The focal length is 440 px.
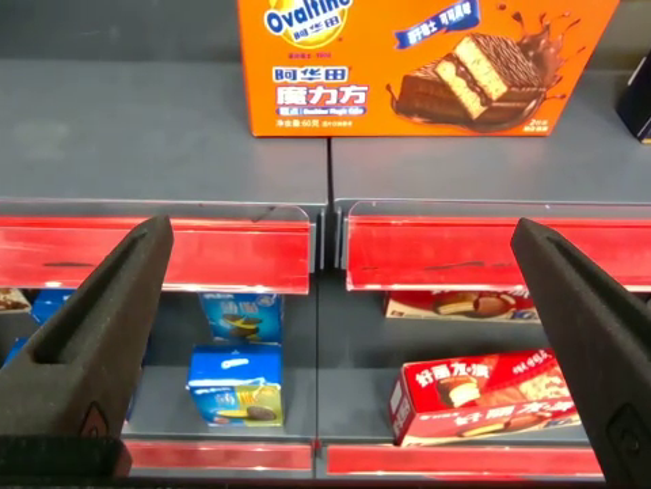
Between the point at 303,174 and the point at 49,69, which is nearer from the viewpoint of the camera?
the point at 303,174

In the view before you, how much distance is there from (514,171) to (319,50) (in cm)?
12.8

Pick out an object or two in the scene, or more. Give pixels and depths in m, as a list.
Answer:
- orange box [426,69]: 0.237 m

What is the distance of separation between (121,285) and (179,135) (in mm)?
195

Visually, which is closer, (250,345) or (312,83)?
(312,83)

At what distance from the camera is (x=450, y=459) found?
0.560m

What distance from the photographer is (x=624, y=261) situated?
244 millimetres

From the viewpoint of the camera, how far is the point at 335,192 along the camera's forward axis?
0.239 metres

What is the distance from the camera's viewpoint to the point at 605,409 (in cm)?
8.7

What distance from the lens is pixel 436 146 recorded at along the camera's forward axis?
26.6 centimetres

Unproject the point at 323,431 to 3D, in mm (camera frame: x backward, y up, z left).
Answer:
(-562, -237, 3)

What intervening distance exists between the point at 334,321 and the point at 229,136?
43.1 cm

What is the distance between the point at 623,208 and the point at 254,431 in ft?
1.528

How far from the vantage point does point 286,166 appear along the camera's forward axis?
0.823ft

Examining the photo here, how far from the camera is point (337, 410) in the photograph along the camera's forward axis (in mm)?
578

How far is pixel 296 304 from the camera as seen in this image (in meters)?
0.660

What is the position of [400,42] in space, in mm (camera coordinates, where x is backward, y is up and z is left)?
(-225, 102, -38)

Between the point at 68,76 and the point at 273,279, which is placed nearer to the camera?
the point at 273,279
